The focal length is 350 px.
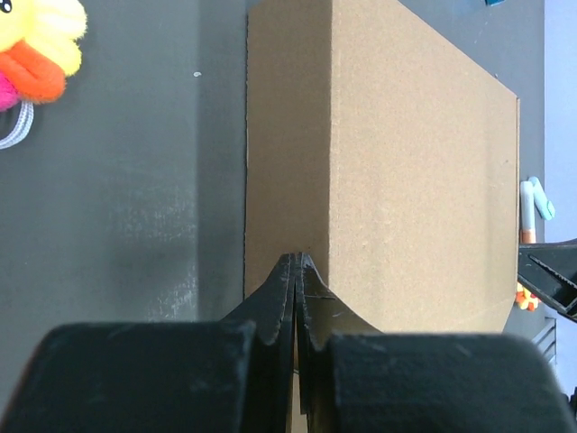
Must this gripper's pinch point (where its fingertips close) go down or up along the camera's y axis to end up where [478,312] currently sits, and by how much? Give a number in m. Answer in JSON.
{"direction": "down", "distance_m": 0.050}

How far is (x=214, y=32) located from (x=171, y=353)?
180 mm

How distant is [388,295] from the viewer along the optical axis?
6.82 inches

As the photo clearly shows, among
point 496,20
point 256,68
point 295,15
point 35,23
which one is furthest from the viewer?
point 496,20

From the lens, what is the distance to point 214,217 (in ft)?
0.578

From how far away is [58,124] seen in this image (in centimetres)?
13.1

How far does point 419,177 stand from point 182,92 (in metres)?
0.131

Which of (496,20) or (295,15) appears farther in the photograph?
(496,20)

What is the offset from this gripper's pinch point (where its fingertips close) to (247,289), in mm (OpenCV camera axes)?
(-25, 19, 37)

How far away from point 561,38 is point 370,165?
758mm

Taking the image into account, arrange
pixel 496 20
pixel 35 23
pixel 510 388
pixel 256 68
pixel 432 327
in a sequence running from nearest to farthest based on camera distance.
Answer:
1. pixel 510 388
2. pixel 35 23
3. pixel 256 68
4. pixel 432 327
5. pixel 496 20

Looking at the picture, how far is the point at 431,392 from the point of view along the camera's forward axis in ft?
0.098

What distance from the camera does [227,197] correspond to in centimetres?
18.2

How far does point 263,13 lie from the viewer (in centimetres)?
17.6

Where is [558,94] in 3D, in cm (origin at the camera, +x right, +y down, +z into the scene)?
(50.4, -23.3, 66.0)

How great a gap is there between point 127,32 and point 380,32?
0.115 metres

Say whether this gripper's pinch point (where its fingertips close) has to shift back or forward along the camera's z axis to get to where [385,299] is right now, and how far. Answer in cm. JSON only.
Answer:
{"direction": "forward", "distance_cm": 2.2}

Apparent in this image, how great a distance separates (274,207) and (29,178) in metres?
0.096

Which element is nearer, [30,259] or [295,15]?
[30,259]

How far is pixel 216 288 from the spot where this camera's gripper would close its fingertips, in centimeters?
5.1

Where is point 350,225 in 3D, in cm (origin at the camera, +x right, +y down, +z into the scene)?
(2.5, 0.3, 15.3)

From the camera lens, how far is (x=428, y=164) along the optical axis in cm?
20.2

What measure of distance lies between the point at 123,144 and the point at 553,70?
0.809 m

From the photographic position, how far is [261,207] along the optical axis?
0.575ft

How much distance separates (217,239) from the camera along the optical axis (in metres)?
0.177

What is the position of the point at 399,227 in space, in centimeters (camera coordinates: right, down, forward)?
(5.5, 0.5, 18.0)

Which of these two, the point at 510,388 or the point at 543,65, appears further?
the point at 543,65
